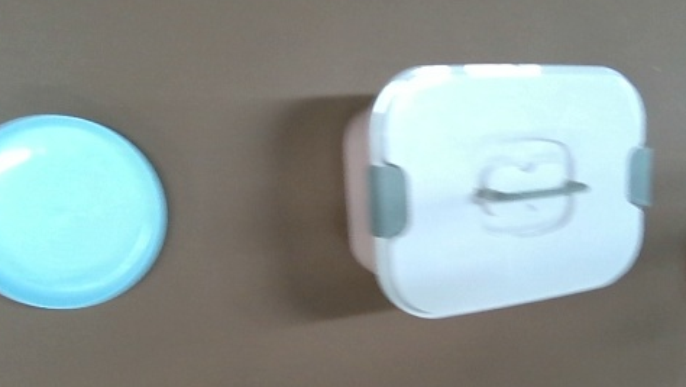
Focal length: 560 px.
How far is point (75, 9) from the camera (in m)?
0.533
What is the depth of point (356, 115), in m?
0.649
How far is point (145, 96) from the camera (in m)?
0.566
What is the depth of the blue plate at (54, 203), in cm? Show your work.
True size ≈ 18.6 cm
Opposite edges: (56, 115), (56, 308)
Size in pixels = 308 − 115 = 193 px
Distance from the camera = focal length × true size / size in pixels = 560 × 18.6 / 193 = 54.0 cm
